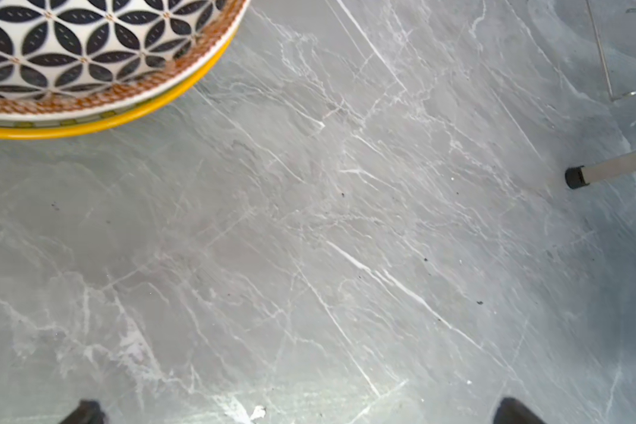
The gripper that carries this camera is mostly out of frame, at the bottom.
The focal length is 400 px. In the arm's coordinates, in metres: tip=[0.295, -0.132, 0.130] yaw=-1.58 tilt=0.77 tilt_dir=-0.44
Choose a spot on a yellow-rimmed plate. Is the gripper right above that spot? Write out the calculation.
Yellow-rimmed plate: pixel (42, 129)
Where the gripper would land: (217, 352)
Error right in the image ~ -0.079 m
Error up in the image ~ 0.087 m
Image right, in the arm's axes = (cos(yaw), sin(yaw)) = (cos(-1.58), sin(-1.58)) = (-0.009, -1.000)
Image up, in the arm's axes = (-sin(yaw), cos(yaw)) = (1.000, -0.009)
Move = error right * image right + error up * image up = -0.079 * (-0.009, -1.000) + 0.087 * (1.000, -0.009) = (0.088, 0.078) m
Target = tip + move = (0.295, -0.132) + (0.088, 0.078) = (0.383, -0.054) m
Length of the move = sqrt(0.088**2 + 0.078**2) = 0.118 m
Lined up (within 0.02 m)? 0.118 >= 0.02, so no
